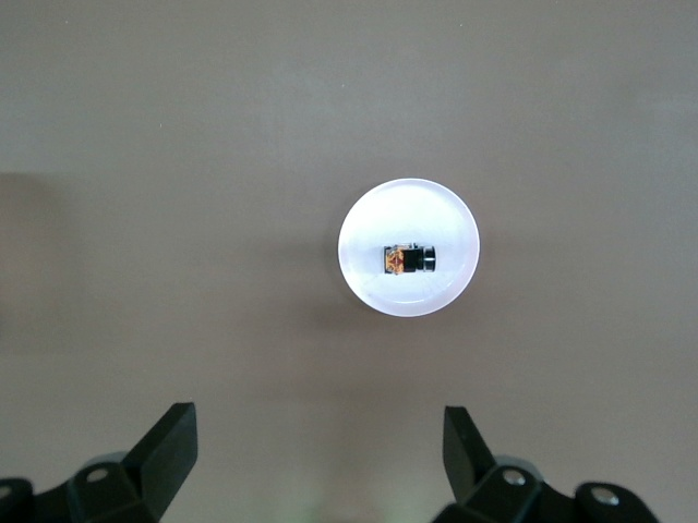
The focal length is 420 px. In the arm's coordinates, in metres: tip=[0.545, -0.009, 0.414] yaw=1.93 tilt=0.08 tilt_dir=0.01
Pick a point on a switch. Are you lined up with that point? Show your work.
Switch: pixel (409, 260)
Going straight down, the gripper lands at: (348, 250)
Error right in the image ≈ 0.079 m
Error up in the image ≈ -0.012 m
Image right, in the arm's axes = (cos(yaw), sin(yaw)) = (cos(1.93), sin(1.93)) = (-0.352, 0.936)
Image up, in the arm's axes = (-sin(yaw), cos(yaw)) = (-0.936, -0.352)
Move = error right × image right + error up × image up = 0.079 × (-0.352, 0.936) + (-0.012) × (-0.936, -0.352) = (-0.017, 0.078) m
New position = tip + move = (0.545, -0.009) + (-0.017, 0.078) = (0.528, 0.069) m
Length of the move = √((-0.017)² + 0.078²) = 0.080 m
Lined up (within 0.02 m)? 0.080 ≥ 0.02, so no
